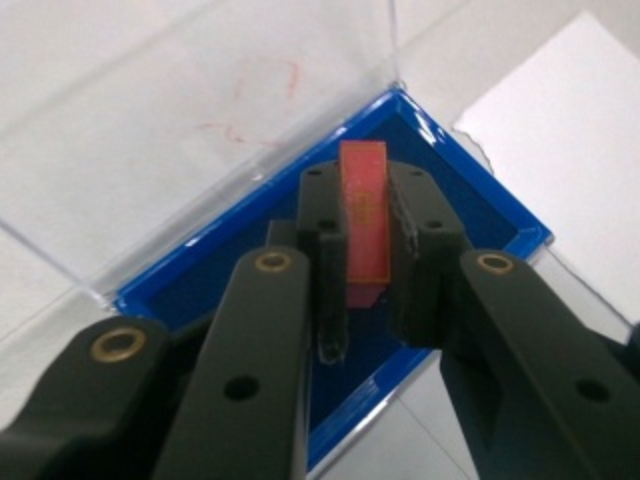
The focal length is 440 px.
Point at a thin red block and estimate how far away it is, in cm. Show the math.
Position in the image: (365, 227)
Edges: (362, 140), (371, 305)
Size in pixels = sqrt((371 - 362)^2 + (305 - 140)^2) = 165 px
True size: about 4.4 cm
Depth = focal length * true size / size in pixels = 440 * 4.4 / 165 = 11.7 cm
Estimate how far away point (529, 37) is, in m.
0.21
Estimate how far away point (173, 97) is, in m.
0.18
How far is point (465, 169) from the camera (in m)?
0.16
